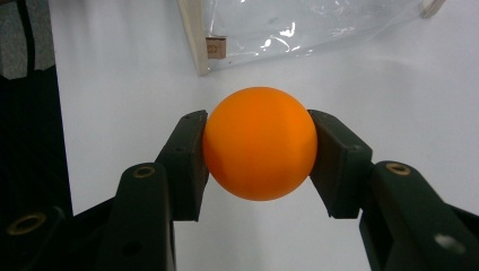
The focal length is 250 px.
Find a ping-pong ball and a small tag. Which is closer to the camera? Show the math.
Ping-pong ball: pixel (260, 139), depth: about 8.4 cm
Small tag: pixel (215, 42), depth: about 21.0 cm
Comparison: 8.4 < 21.0
Closer: ping-pong ball
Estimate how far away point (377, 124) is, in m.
0.24
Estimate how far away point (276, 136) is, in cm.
8.5
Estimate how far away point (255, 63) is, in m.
0.26
